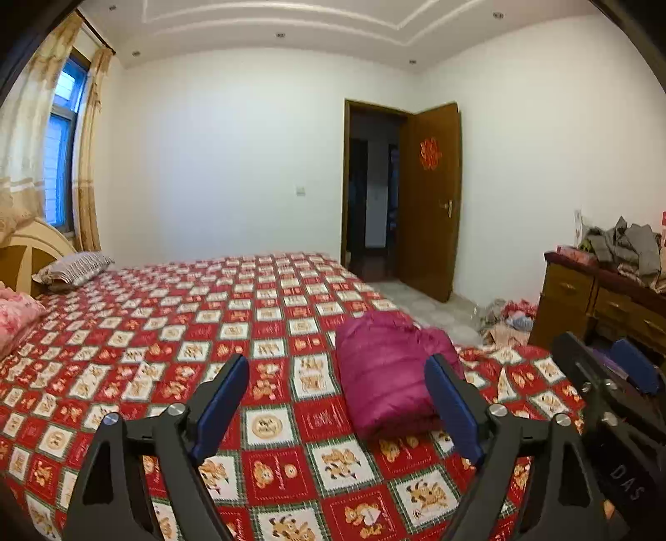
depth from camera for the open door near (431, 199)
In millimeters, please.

2395 millimeters

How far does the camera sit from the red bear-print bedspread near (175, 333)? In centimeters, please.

61.7 centimeters

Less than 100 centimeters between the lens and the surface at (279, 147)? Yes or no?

No

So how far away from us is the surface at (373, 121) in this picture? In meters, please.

2.710 meters

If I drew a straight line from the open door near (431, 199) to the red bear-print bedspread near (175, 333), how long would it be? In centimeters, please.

247.9 centimeters

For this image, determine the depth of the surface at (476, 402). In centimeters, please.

7.1 centimeters

